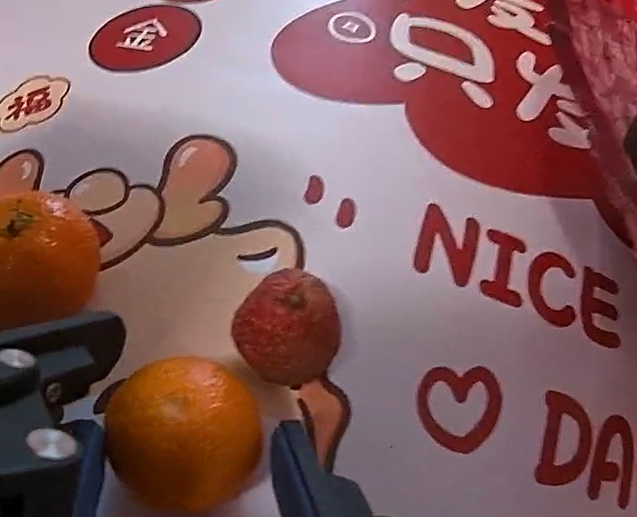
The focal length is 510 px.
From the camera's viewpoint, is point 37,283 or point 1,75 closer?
point 37,283

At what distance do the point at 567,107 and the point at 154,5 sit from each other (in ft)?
0.755

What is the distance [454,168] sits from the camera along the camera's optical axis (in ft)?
0.675

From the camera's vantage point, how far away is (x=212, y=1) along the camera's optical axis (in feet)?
0.835

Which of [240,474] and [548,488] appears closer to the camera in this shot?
[240,474]

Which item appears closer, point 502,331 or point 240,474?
point 240,474

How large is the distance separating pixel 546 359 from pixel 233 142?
143mm

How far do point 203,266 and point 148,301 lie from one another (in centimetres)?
2.2

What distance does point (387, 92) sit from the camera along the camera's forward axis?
0.740ft

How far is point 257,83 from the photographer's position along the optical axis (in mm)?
218

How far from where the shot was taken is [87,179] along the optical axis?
0.179 meters

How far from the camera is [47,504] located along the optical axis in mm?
57

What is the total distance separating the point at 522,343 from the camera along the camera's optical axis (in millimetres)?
168

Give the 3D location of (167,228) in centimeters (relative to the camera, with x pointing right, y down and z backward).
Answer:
(-5.2, -1.1, -17.2)

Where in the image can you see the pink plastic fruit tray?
[628, 194]

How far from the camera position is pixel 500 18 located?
11.24 inches

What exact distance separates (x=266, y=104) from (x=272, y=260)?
0.256 ft

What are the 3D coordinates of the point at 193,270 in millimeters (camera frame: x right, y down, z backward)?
(-41, 4, -164)
